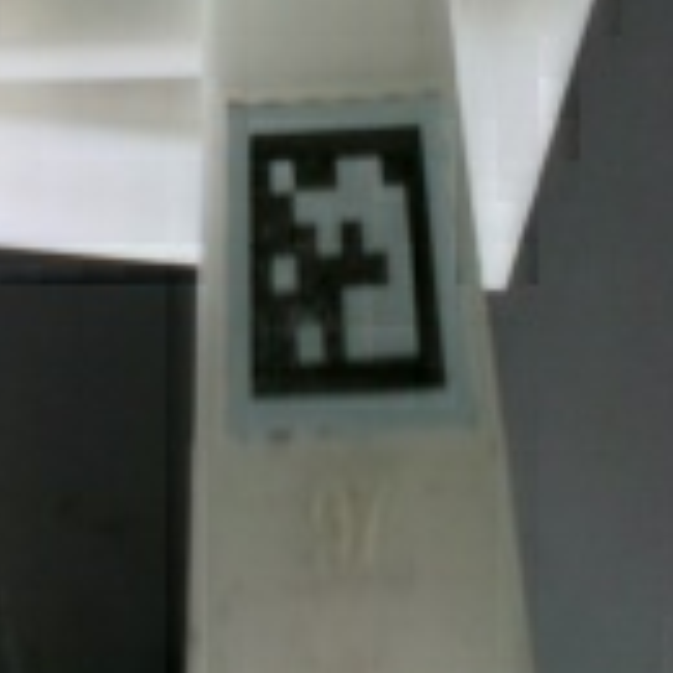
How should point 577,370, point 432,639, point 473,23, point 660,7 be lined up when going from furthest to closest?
point 577,370 → point 660,7 → point 473,23 → point 432,639

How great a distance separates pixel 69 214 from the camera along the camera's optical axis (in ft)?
0.539

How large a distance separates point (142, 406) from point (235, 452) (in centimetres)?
17.1

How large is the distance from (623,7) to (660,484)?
0.133m

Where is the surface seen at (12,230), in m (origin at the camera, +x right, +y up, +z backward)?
(-0.067, 0.012, -0.166)

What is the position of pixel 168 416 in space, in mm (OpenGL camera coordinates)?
(-53, -14, -256)

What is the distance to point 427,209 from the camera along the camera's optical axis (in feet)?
0.326

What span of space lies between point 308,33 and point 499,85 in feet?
0.196

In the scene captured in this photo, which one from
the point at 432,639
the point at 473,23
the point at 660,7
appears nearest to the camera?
the point at 432,639

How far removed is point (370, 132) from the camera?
10.3 centimetres

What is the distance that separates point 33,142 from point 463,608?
0.350ft

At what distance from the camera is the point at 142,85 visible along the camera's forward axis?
158 millimetres

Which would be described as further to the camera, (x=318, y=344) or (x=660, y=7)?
(x=660, y=7)

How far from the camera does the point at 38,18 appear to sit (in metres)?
0.148

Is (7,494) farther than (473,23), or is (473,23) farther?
(7,494)

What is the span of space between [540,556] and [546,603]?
0.025 m

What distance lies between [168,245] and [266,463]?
3.50 inches

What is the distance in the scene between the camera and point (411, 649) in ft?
0.271

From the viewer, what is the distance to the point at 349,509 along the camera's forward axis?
87mm

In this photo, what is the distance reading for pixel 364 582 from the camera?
85mm

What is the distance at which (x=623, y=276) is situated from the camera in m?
0.235

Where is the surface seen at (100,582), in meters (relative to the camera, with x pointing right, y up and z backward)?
(-0.088, -0.051, -0.306)

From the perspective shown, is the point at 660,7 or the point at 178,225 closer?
the point at 178,225
